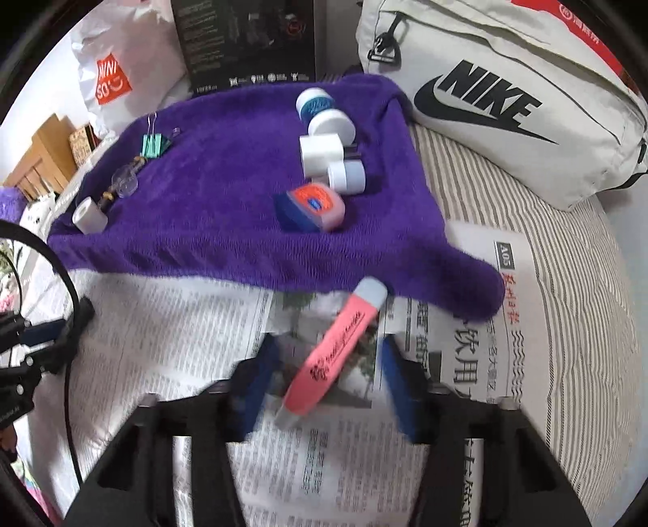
How far into the scene is the pink marker located at 336,349, counting from the camera, in inches? 4.4
What's the depth to the white bottles located at 324,138, in inches? 6.2
What's the depth of the purple towel located at 227,203 in this frame, in inches? 6.5
So which is further, the binder clip located at 153,143 or the newspaper located at 170,324? binder clip
In this picture, how far from the camera is the surface at 317,288, in inches? 5.2
